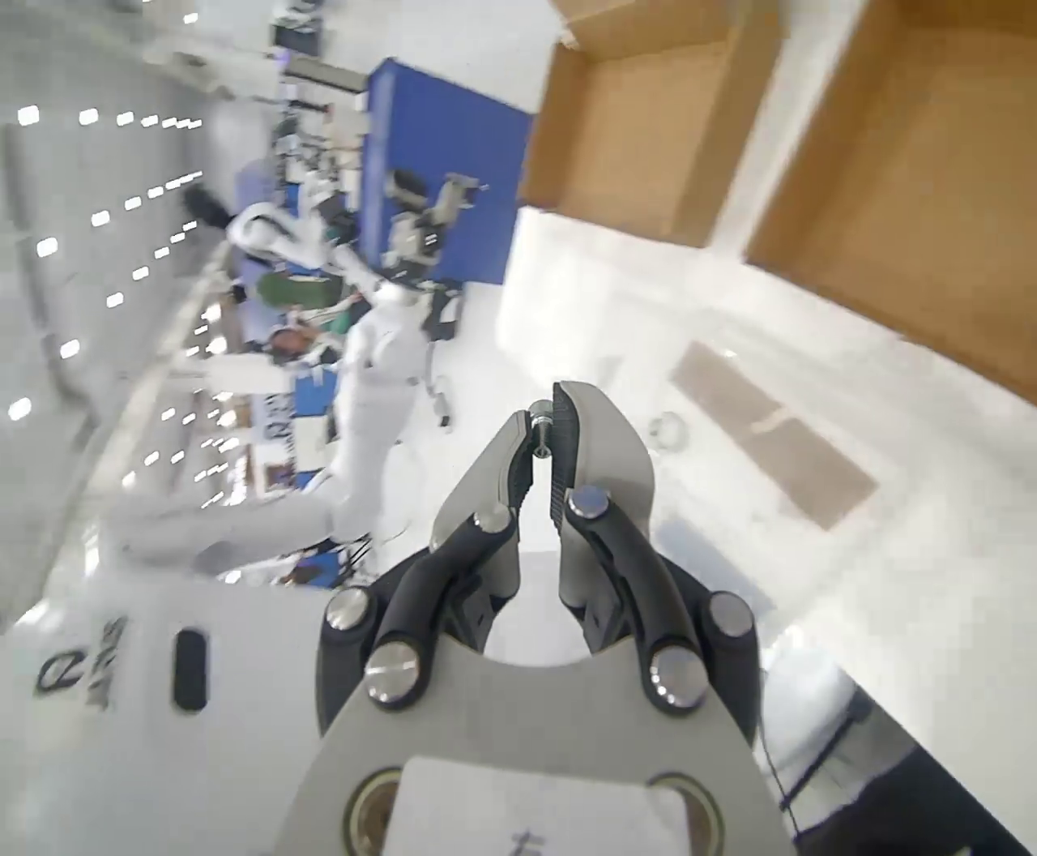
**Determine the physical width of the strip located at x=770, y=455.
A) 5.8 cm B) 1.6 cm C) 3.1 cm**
A)

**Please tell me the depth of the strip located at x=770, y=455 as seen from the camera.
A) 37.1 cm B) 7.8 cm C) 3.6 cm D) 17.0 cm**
A)

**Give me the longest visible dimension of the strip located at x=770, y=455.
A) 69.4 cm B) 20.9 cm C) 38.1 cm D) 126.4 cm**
B)

